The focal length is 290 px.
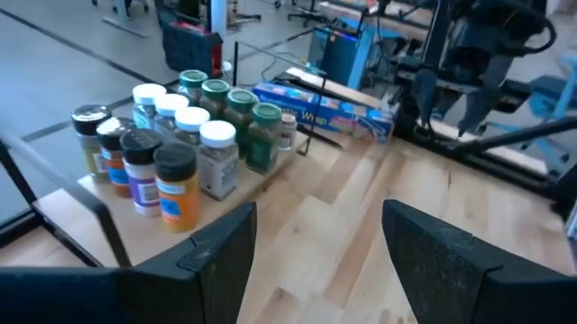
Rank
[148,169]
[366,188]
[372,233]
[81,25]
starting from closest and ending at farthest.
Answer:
[148,169]
[372,233]
[366,188]
[81,25]

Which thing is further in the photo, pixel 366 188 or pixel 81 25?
pixel 81 25

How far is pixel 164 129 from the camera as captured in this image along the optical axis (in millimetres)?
392

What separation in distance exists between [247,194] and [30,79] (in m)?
2.597

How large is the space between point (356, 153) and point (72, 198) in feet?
1.699

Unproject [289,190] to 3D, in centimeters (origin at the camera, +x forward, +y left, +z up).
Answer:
(53.0, 0.1, -4.7)

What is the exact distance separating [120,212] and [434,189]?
559 millimetres

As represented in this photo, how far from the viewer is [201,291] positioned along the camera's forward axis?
59 millimetres

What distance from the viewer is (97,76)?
92.58 inches

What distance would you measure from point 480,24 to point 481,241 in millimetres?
412

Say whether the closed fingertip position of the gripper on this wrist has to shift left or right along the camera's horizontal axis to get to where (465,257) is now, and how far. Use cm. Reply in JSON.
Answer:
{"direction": "right", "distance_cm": 2.8}

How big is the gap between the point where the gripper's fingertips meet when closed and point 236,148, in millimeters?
299

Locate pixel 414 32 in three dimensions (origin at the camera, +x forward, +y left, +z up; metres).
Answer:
(2.044, -0.873, 0.929)

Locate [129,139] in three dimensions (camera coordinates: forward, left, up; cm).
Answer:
(32.4, 18.0, 2.7)

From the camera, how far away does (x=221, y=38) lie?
2527 millimetres

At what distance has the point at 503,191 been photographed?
0.624 m

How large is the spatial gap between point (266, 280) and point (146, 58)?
9.657ft

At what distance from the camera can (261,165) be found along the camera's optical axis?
1.519 ft

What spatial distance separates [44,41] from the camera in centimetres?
266.6

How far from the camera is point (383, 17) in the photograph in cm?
216.2

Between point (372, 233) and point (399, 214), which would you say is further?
point (372, 233)

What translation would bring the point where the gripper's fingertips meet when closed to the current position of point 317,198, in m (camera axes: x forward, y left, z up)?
(0.415, -0.039, -0.042)

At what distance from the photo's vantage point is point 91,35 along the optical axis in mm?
2956

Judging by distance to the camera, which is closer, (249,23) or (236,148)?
(236,148)

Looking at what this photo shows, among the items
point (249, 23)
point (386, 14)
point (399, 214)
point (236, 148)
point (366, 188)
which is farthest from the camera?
point (249, 23)

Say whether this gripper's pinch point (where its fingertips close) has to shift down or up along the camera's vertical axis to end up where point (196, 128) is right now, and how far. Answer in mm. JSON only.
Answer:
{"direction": "up", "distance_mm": 66}

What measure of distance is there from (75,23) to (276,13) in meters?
2.831
